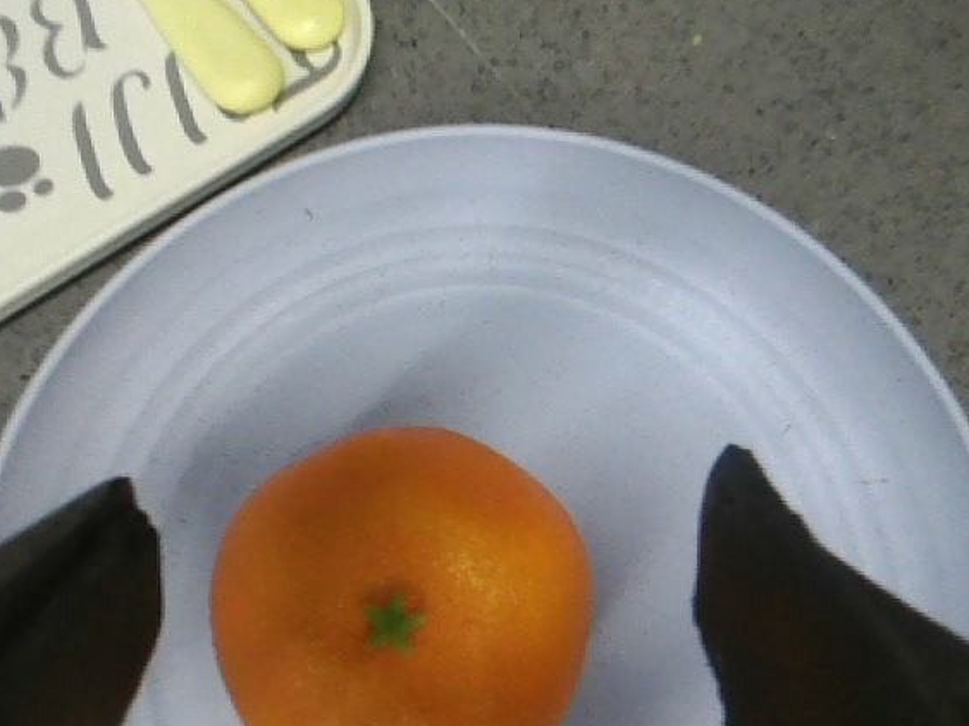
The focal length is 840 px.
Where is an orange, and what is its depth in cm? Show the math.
Pixel: (401, 580)
Edge pixels: (212, 619), (589, 619)
Size in the image = 589 - 212 = 377 px
Physical size ≈ 7.0 cm
Distance = focal length * physical size / size in the image = 840 * 7.0 / 377 = 15.6 cm
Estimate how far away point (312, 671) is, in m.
0.14
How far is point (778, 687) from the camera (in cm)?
9.0
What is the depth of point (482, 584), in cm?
14.7
